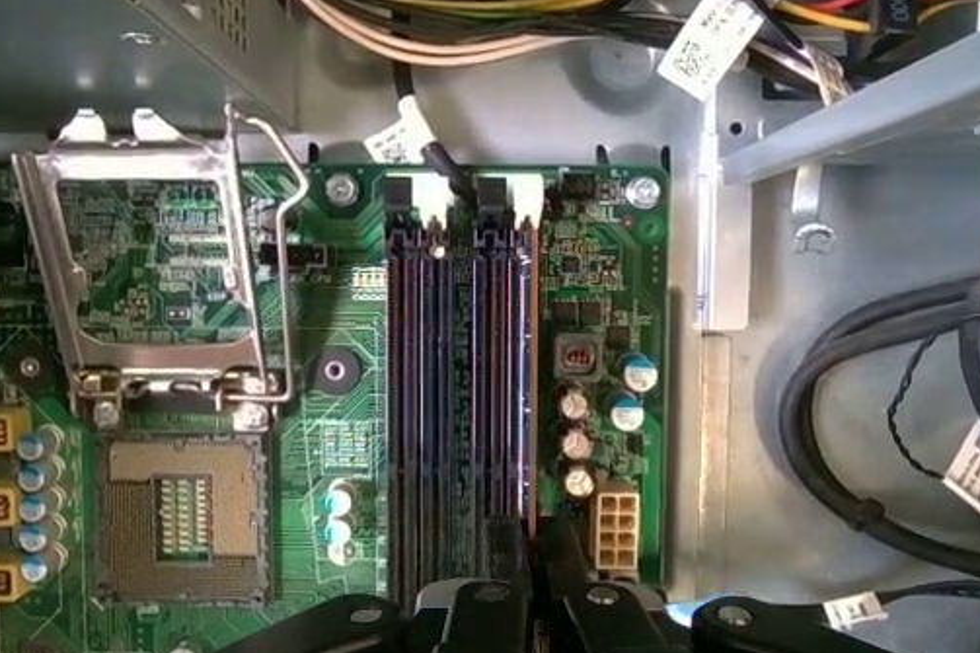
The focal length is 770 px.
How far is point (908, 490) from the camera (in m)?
0.202
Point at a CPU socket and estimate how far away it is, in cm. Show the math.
Position in the image: (178, 517)
Endpoints: (98, 520), (263, 520)
Span in the image = 263 - 98 = 165 px
Physical span ≈ 4.0 cm
Depth = focal length * physical span / span in the image = 770 * 4.0 / 165 = 18.7 cm
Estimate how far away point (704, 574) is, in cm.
20.3
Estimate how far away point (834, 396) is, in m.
0.203
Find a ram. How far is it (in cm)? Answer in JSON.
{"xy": [530, 390], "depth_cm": 17.2}
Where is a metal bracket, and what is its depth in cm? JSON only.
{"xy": [914, 98], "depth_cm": 10.4}
